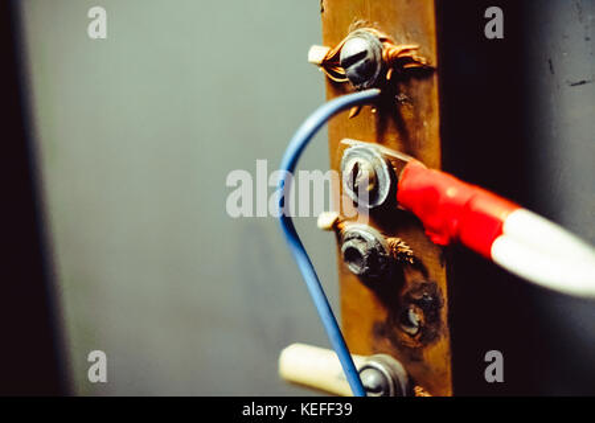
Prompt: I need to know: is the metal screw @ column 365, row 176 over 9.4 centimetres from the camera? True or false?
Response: True.

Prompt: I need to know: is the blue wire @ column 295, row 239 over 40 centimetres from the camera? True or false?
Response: False.

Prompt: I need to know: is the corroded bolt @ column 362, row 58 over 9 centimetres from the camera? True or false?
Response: True.

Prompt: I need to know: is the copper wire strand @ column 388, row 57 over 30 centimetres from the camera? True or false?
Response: False.

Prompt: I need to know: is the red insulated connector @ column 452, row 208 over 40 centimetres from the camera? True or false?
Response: False.

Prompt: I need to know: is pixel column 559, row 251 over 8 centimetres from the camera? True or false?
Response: True.

